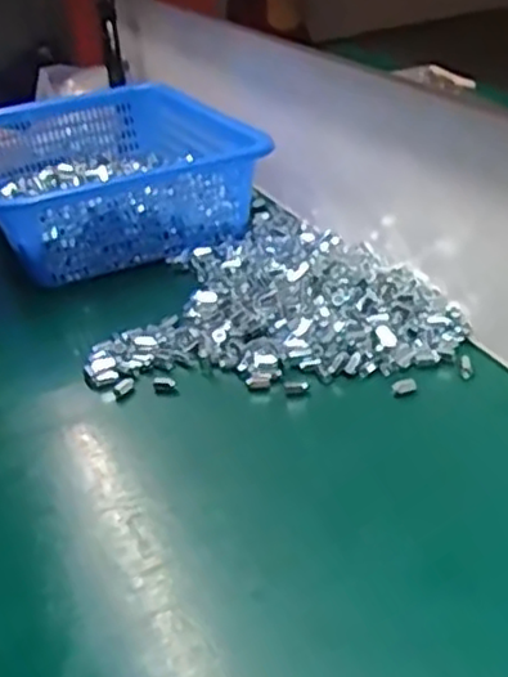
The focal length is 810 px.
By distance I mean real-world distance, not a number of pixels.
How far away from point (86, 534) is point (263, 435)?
7.06 inches

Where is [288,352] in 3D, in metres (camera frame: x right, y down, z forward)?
(0.033, 0.013, 0.777)

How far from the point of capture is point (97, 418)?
742 mm

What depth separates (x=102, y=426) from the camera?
0.730 meters

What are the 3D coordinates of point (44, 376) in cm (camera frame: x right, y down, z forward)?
(-21.0, 3.8, 80.7)

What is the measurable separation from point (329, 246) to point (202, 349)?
236 millimetres

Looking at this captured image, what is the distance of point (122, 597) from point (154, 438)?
0.631 feet

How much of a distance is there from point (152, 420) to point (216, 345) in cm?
10.9

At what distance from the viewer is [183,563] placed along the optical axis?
0.569 metres

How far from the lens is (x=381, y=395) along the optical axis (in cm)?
73.2

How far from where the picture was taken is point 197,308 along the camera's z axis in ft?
2.823

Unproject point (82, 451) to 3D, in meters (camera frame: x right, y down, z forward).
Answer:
(-0.147, 0.097, 0.690)

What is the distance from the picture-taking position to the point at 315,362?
0.770 meters

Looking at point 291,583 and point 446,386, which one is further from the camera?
point 446,386

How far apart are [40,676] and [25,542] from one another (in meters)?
0.119

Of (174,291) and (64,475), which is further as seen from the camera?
(174,291)

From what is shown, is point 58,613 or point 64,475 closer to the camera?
point 58,613

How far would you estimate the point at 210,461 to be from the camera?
684mm

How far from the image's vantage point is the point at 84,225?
0.934m

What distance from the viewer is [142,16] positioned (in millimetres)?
1535

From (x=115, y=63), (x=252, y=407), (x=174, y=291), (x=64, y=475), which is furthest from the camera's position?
(x=115, y=63)

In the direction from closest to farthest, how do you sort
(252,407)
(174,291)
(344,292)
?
(252,407), (344,292), (174,291)

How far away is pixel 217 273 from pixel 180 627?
1.689 ft
